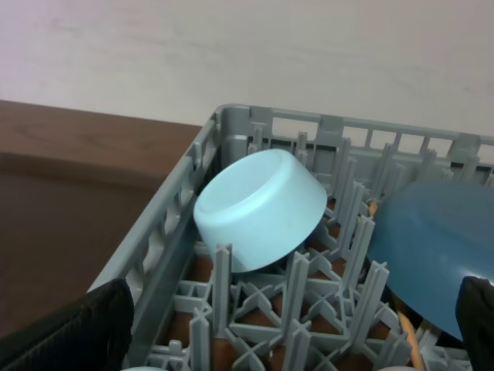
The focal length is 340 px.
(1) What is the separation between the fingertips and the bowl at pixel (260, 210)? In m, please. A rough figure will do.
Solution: The fingertips are 0.15 m from the bowl at pixel (260, 210).
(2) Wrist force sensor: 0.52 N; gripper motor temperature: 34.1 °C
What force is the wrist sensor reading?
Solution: The wrist force sensor reads 0.52 N.
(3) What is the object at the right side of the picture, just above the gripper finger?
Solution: It is a dark blue, rounded dish that looks like an upside-down bowl.
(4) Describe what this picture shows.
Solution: A grey plastic rack with upright prongs holds a tilted light blue bowl and a larger dark blue one, in front of a pale wall, with dark gripper fingers at the bottom corners.
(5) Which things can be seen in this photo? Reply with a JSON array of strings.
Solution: ["grey dish rack", "light blue bowl", "dark blue bowl", "brown wooden surface", "pale wall", "dark gripper fingers"]
